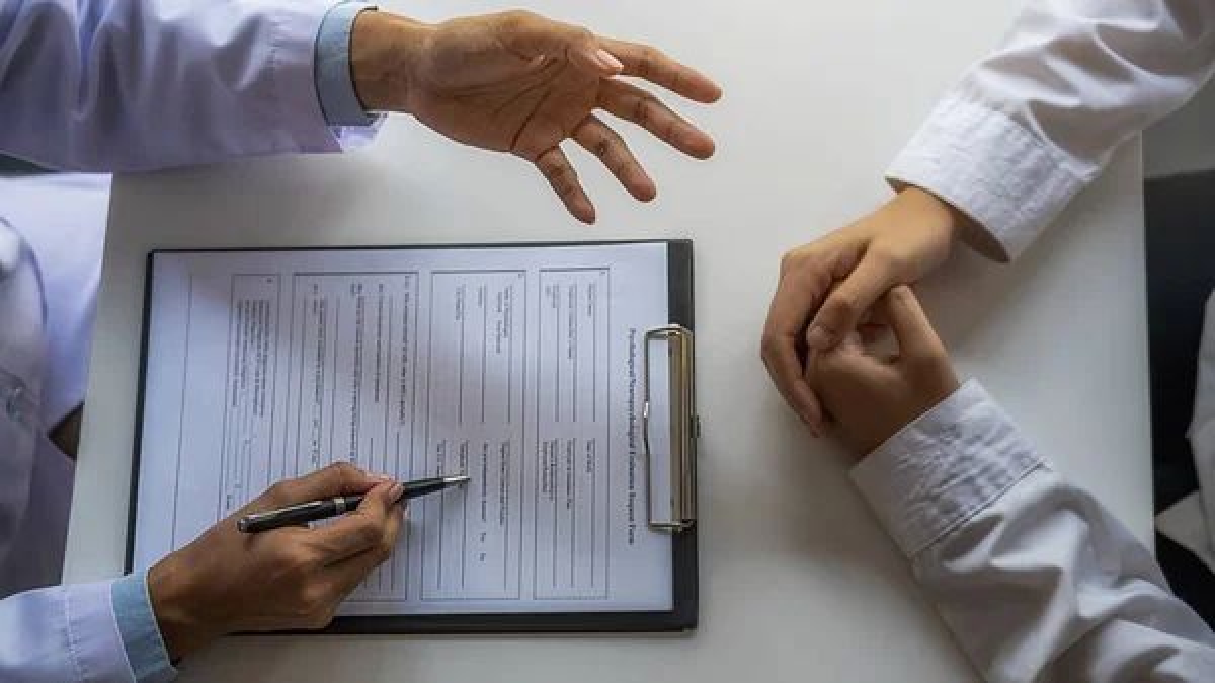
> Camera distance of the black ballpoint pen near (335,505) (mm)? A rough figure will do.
Approx. 808 mm
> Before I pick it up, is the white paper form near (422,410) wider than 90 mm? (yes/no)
Yes
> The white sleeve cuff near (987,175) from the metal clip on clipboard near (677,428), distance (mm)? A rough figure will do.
Approx. 231 mm
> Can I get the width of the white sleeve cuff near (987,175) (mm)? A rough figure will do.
Approx. 92 mm
